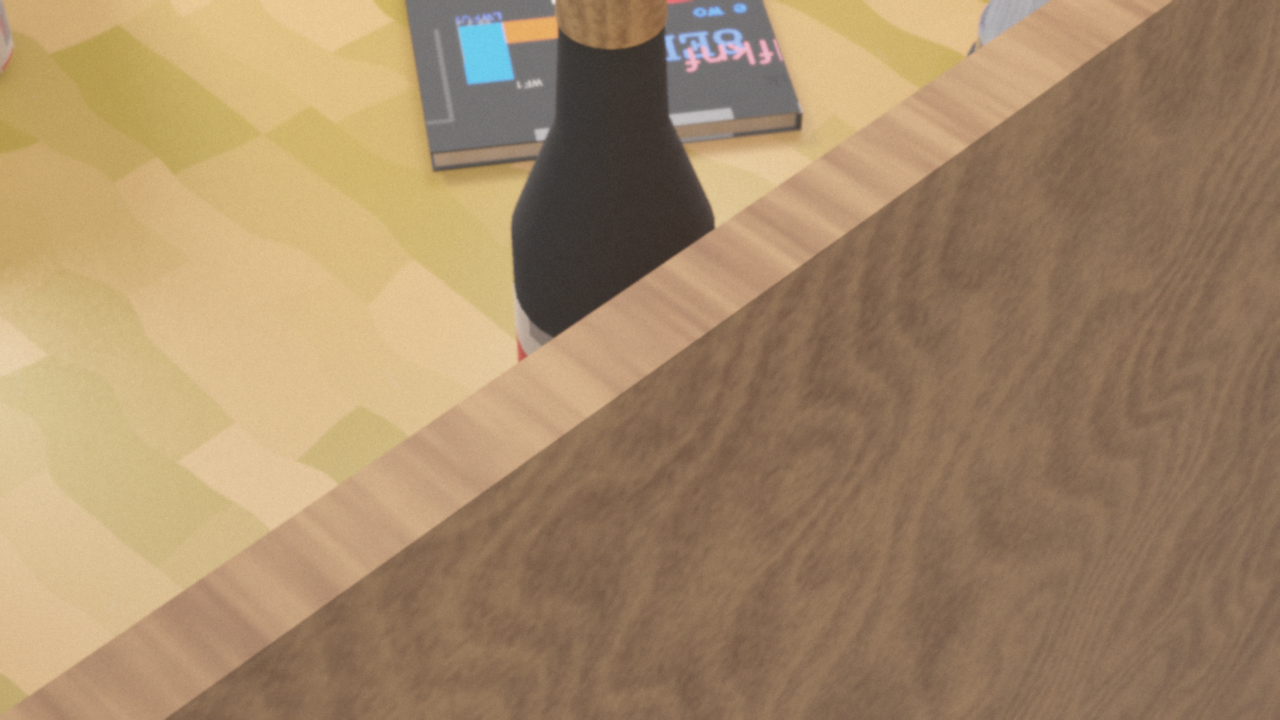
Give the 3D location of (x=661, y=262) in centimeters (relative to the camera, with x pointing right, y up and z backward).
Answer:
(0.6, 2.8, -60.1)

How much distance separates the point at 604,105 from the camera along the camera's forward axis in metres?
0.571

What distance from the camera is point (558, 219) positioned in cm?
59.7

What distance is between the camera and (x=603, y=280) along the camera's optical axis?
600 millimetres

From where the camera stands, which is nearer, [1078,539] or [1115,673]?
[1078,539]

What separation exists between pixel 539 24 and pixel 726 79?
0.086m

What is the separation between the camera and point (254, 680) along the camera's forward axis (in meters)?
0.373

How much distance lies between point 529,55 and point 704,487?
17.85 inches

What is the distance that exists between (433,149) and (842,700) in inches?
13.25

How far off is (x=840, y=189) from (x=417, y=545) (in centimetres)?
12.7

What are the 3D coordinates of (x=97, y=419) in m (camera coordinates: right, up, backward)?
(-0.193, -0.021, -0.754)

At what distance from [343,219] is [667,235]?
0.852ft

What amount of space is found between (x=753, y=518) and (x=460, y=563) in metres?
0.102

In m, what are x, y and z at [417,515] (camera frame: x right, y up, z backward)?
(-0.041, -0.029, -0.390)

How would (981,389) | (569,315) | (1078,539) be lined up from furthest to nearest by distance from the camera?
(1078,539), (569,315), (981,389)

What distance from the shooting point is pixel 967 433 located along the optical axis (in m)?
0.551

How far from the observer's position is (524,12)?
0.901 m

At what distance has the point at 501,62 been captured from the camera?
87.8 centimetres

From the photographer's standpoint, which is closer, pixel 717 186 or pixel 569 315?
pixel 569 315

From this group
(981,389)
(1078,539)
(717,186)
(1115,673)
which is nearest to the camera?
(981,389)

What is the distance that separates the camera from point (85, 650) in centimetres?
68.5

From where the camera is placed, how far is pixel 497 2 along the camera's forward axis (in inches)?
35.67

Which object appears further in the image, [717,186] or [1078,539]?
[717,186]
